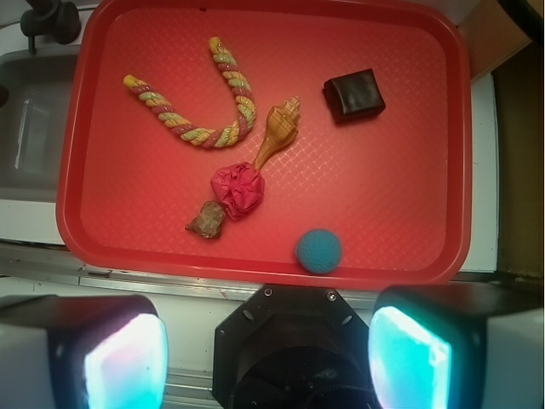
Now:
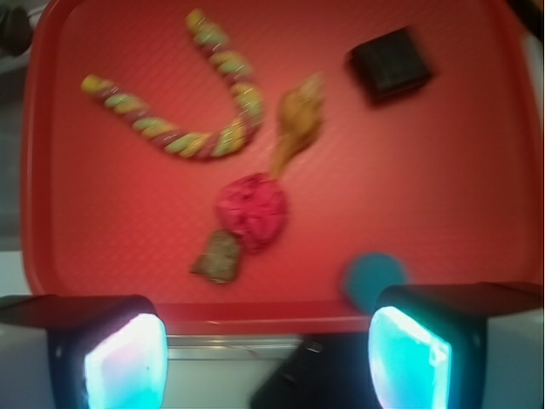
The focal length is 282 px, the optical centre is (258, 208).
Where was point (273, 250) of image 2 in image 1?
[250, 221]
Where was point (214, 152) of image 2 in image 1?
[216, 144]
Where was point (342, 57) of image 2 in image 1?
[318, 86]
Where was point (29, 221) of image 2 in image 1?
[66, 177]
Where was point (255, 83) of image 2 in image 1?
[251, 97]
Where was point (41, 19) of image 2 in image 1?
[92, 20]
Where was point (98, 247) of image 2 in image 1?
[117, 204]
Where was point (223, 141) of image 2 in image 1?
[223, 137]
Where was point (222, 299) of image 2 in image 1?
[207, 253]
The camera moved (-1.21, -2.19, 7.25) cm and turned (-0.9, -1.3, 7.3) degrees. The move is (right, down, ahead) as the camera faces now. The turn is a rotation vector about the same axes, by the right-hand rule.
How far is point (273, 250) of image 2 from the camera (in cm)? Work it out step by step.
In image 1: (250, 221)
Lens distortion: small
Corrected for the turn = (250, 221) rotated by (0.9, 1.3, -7.3) degrees = (258, 217)
Parallax in y = 217 − 250 = -33 px
Pixels from centre = 217 − 208 = 9 px
Depth = (focal length × move down − pixels from centre × move ahead) / parallax = (282 × (-2.19) − 9 × 7.25) / (-33) = (-617.58 − 65.25) / (-33) = -682.83 / (-33) = 20.7 cm
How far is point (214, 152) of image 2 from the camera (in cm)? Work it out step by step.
In image 1: (216, 144)
Lens distortion: small
Corrected for the turn = (216, 144) rotated by (0.9, 1.3, -7.3) degrees = (214, 145)
Parallax in y = 145 − 152 = -7 px, too small to triangulate
Estimated depth ≈ 20.4 cm
